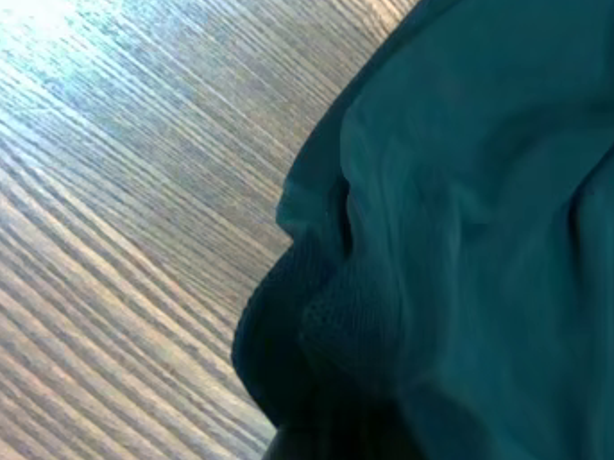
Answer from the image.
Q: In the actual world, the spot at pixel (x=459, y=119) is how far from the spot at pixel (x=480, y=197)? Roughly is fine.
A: I get 4 centimetres.
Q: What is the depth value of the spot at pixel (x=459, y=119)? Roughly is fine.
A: 25 centimetres, roughly.
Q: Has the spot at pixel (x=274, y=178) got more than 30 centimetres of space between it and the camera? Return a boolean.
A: False
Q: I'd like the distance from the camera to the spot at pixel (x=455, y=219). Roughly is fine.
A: I'd say 25 centimetres.
